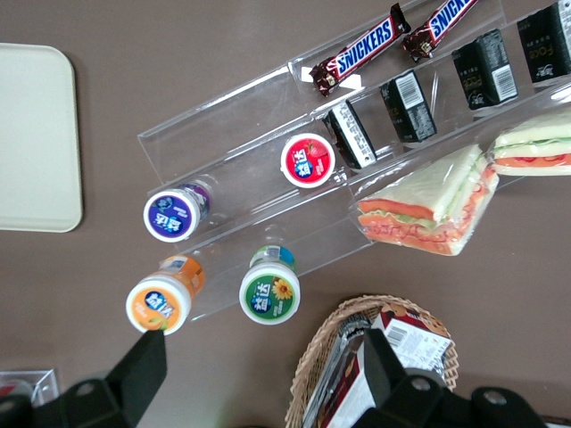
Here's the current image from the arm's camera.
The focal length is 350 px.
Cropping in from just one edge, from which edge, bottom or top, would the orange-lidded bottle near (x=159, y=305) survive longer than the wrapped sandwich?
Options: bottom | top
top
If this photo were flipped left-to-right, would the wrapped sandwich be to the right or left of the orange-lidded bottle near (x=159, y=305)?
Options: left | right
left
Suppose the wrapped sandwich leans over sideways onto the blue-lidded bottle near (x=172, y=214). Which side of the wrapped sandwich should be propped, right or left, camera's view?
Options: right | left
left
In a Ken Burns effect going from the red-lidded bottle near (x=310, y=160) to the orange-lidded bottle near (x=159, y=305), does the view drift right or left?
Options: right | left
left
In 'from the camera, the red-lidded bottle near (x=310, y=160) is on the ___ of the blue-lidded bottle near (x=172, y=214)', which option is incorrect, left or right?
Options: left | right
left
